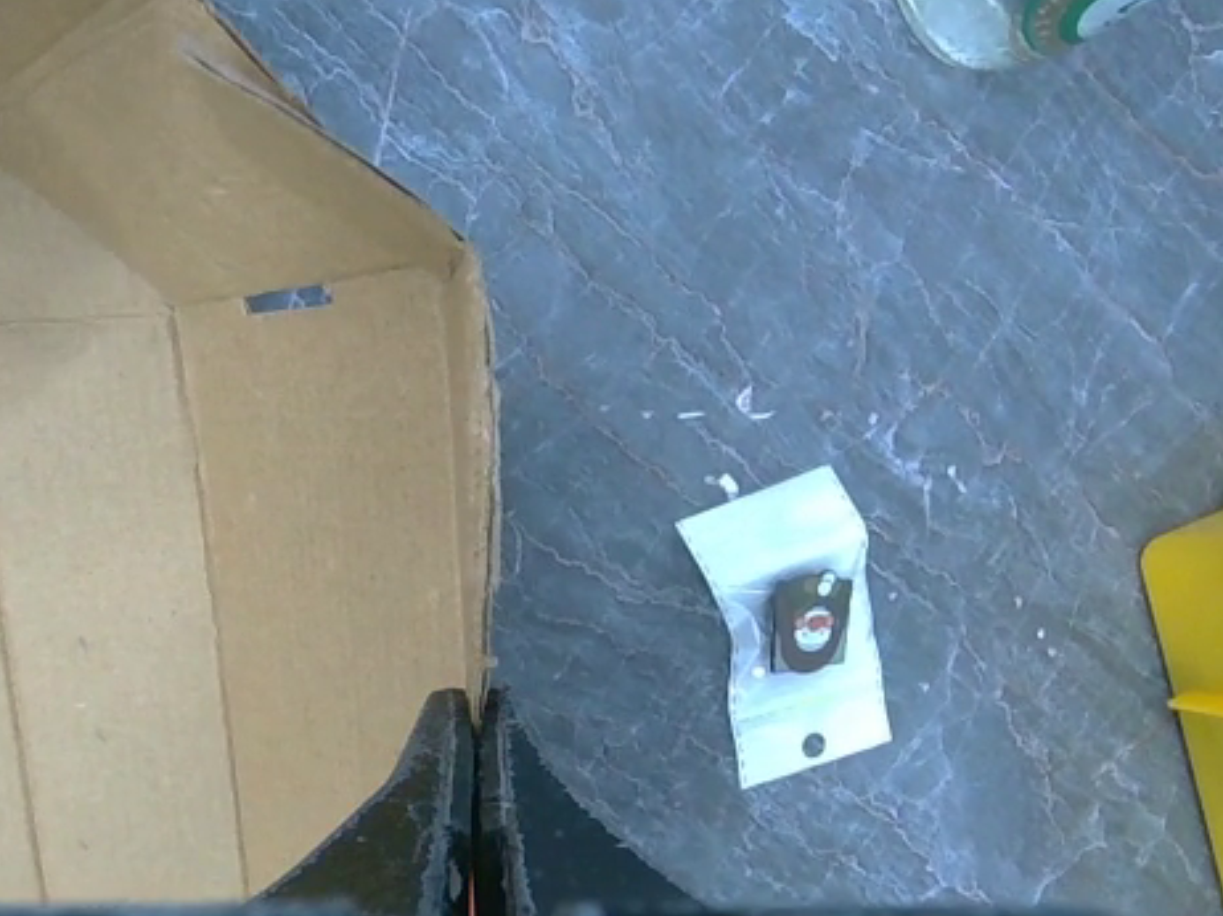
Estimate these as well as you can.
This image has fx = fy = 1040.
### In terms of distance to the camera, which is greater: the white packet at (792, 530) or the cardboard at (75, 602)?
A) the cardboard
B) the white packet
B) the white packet

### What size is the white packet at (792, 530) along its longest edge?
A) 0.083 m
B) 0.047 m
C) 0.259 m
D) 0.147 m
A) 0.083 m

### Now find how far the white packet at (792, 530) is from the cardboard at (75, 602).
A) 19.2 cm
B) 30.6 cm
A) 19.2 cm

